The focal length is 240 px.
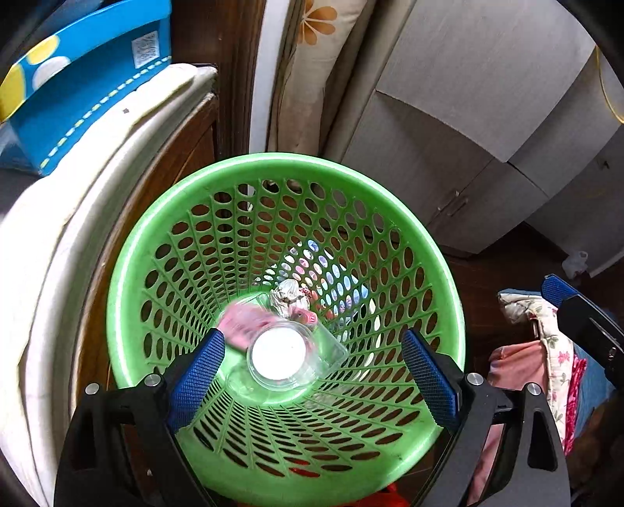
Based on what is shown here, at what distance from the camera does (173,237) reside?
160 mm

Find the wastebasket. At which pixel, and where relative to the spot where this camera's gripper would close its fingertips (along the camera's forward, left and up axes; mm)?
(129,281), offset (-16, 109, 25)

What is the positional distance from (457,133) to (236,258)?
0.504 metres

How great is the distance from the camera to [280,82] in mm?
461

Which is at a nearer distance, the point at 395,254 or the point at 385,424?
the point at 385,424

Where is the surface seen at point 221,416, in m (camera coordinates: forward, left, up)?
(0.177, 0.082, -0.138)

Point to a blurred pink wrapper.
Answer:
[244,322]

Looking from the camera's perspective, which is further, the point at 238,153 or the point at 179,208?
the point at 238,153

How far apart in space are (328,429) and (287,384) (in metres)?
0.146

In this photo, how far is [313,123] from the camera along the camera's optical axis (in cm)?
58.8

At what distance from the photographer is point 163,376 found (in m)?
0.071

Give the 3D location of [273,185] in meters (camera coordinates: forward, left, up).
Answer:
(0.225, 0.036, 0.079)

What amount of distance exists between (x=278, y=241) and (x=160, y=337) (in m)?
0.178

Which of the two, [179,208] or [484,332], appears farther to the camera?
[484,332]

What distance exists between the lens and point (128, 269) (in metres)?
0.115

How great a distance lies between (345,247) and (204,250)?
0.156 m

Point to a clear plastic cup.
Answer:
(279,353)

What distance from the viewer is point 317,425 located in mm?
217

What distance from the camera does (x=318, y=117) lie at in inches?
23.53

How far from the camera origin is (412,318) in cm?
22.2
